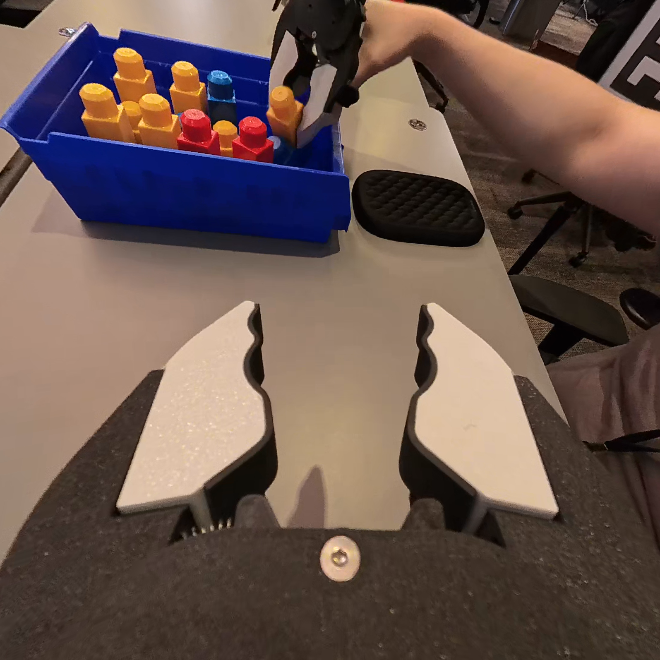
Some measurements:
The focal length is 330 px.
**How far back from the lens is the bin at pixel <188, 194>? (in metres) Just the number.**
0.330

**The point at <306, 299> — depth? (in metres) Just the number.**
0.358

**The point at <653, 376> vs the point at <213, 499>: is the first one farther from the camera?**
Yes.

**The point at <188, 182> is how far from the camera? (in metres) Just the number.**
0.317

